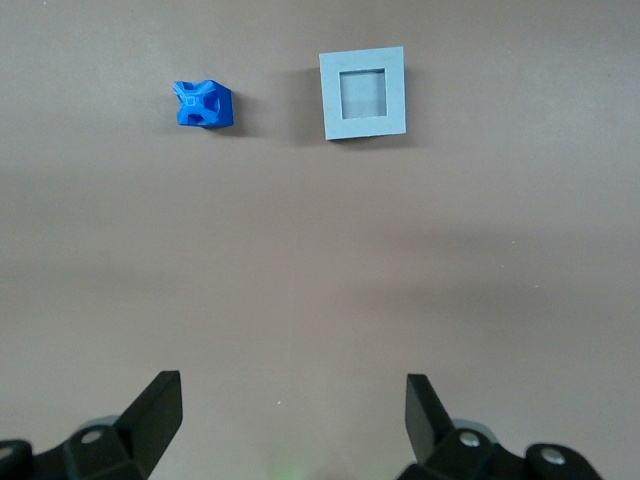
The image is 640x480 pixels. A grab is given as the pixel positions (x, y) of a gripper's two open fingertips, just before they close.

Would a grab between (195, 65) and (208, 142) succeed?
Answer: Yes

